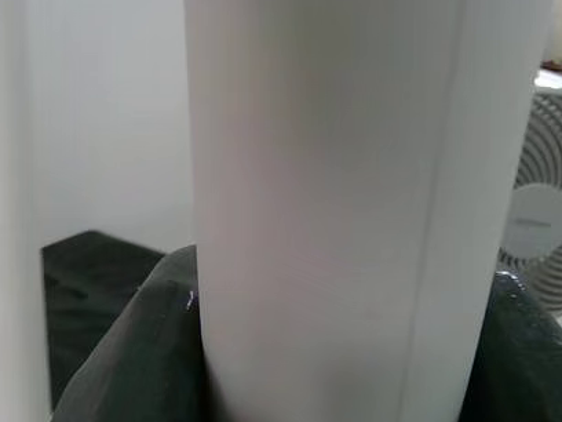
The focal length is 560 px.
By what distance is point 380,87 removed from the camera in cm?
5.1

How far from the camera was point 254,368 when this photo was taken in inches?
2.36

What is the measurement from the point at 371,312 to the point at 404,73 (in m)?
0.023

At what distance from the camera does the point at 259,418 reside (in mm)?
62

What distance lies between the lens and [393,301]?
0.055 metres

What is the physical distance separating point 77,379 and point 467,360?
4.3cm

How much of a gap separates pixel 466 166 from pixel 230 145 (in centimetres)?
2.3

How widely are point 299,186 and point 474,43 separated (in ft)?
0.069

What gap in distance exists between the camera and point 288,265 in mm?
55

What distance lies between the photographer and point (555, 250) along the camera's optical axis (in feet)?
1.812

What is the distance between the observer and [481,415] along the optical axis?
6.2 centimetres

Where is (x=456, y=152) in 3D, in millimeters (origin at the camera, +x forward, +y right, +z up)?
(53, 17, 6)

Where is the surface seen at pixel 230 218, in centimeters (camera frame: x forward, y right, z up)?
(5.7, -0.5, -0.1)

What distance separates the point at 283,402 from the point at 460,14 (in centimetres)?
4.3

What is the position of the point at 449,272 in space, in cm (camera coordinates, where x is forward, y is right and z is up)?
(5.6, 1.7, -0.6)

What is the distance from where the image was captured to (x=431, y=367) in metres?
0.059

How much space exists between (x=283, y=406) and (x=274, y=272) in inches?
0.62

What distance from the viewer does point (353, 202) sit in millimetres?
52
